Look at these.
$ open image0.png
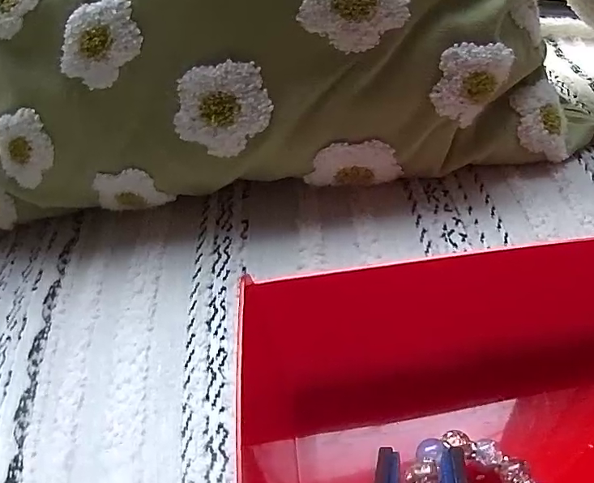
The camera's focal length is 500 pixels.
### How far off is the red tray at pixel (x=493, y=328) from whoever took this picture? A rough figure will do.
~15 cm

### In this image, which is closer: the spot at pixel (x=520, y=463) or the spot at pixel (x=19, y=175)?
the spot at pixel (x=520, y=463)

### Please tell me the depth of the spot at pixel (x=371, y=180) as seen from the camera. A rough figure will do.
~24 cm

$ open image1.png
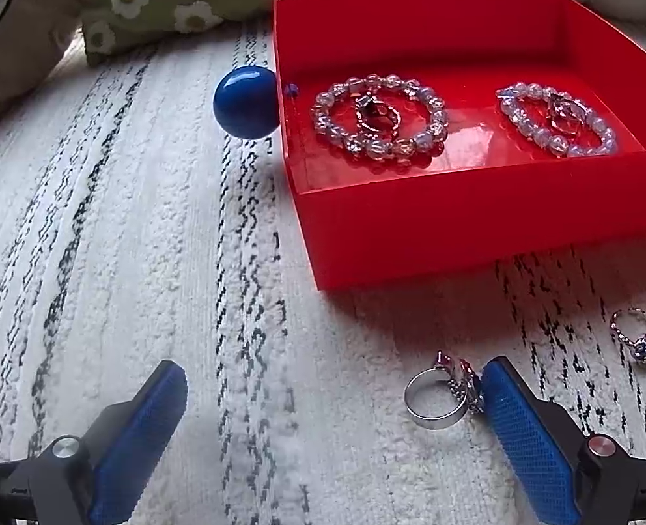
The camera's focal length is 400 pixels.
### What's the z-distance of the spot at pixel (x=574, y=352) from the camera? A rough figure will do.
~12 cm

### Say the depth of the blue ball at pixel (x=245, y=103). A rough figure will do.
~16 cm

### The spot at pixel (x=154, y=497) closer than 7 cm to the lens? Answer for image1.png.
no

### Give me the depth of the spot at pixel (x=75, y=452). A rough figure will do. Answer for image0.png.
~17 cm

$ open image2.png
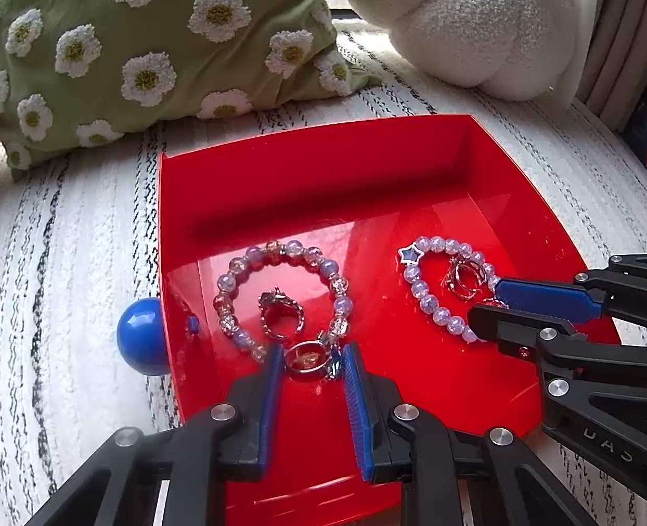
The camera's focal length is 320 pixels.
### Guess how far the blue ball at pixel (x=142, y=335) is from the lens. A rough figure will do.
~11 cm

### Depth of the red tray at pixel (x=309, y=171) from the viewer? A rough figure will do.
~18 cm

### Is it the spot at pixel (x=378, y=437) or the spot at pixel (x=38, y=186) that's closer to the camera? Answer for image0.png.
the spot at pixel (x=378, y=437)

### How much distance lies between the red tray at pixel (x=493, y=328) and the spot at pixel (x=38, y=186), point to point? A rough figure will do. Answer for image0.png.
~24 cm

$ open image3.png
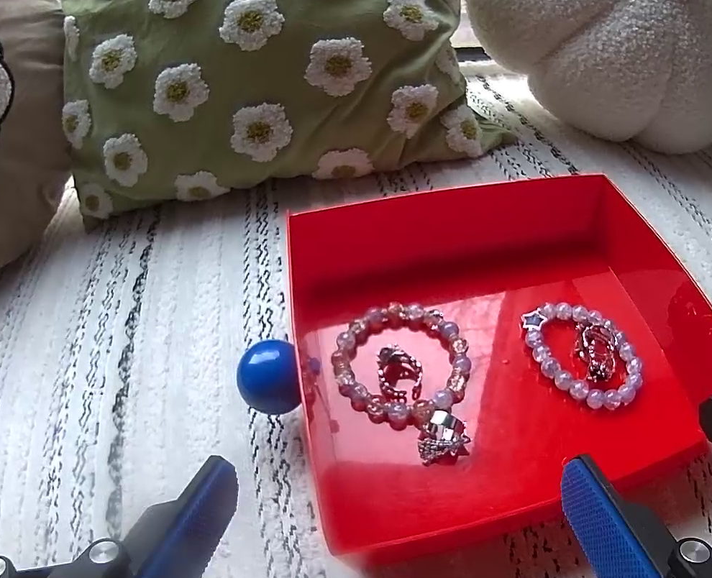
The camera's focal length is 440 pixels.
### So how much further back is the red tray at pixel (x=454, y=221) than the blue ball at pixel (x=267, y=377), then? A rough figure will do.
~7 cm

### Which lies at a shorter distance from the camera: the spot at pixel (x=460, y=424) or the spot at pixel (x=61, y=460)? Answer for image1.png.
the spot at pixel (x=61, y=460)

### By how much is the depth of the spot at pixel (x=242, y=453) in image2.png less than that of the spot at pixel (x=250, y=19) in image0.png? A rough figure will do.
14 cm

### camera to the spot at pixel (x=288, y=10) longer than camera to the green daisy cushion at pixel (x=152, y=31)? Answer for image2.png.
yes

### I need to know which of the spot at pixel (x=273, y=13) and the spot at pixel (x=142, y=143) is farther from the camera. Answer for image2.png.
the spot at pixel (x=142, y=143)

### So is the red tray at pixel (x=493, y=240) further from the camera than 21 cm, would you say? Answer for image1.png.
no

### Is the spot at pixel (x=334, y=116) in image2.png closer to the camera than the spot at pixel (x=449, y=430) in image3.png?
no

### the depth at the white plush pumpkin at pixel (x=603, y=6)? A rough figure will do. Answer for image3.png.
~28 cm

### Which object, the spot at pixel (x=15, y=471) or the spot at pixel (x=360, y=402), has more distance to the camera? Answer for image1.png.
the spot at pixel (x=360, y=402)

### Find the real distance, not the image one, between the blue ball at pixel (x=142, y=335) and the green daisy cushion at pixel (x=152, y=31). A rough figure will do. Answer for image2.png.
~22 cm

